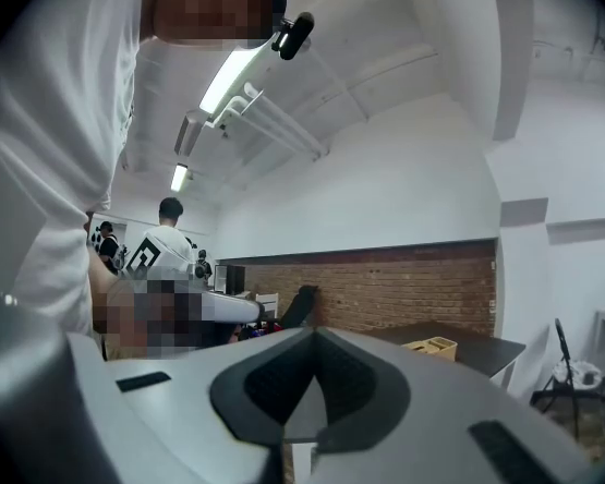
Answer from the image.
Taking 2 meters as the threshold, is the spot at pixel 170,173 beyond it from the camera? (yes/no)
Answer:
yes
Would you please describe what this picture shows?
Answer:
This wide-angle view from a gripper shows a room with white walls, a strip of exposed brick, ceiling lights, a dark-topped table and several people on the left, with part of the grey and black gripper in the foreground.
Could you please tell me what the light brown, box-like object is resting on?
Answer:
It is resting on the dark-topped table in front of the brick wall.
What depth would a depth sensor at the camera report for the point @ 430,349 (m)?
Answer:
0.48 meters
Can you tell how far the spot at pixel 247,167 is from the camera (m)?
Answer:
2.98 meters
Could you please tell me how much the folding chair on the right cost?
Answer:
I'm sorry, but the chair's price can't be told from this photo.
